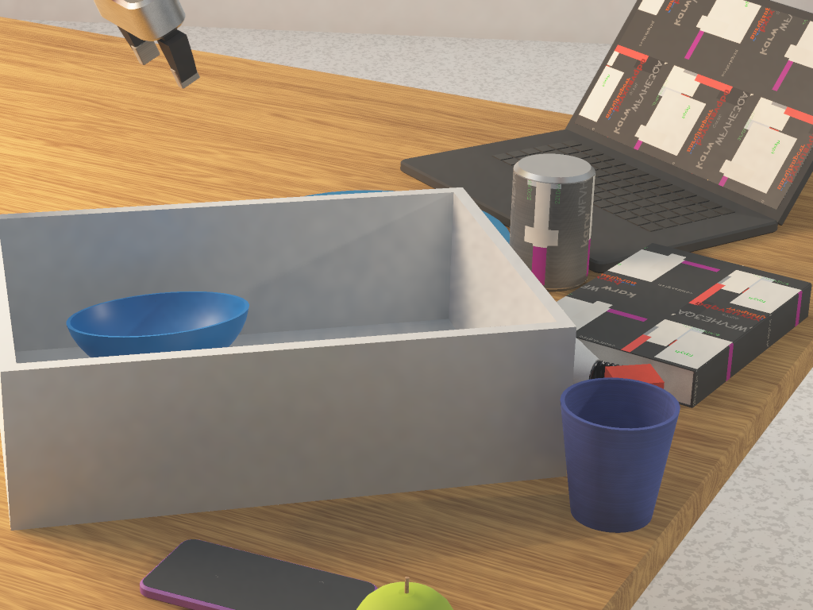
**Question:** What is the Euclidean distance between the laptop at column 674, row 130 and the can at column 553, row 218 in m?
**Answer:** 0.38 m

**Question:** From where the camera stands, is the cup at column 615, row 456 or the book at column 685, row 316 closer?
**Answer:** That's the cup.

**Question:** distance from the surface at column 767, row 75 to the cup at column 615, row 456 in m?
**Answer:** Straight line: 0.78 m.

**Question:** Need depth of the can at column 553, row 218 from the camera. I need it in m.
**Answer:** Close to 1.65 m.

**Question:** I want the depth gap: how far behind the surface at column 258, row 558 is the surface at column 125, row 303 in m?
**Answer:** 0.25 m more distance.

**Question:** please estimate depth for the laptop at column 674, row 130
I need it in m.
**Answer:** Close to 1.97 m.

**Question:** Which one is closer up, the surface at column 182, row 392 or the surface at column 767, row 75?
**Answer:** The surface at column 182, row 392 sits closer.

